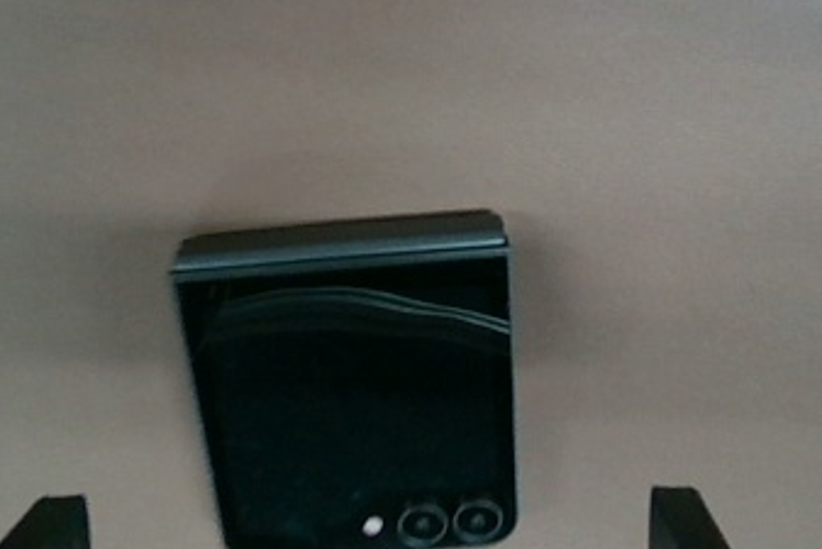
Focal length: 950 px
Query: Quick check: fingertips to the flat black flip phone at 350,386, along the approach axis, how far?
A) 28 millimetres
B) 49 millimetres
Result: B)
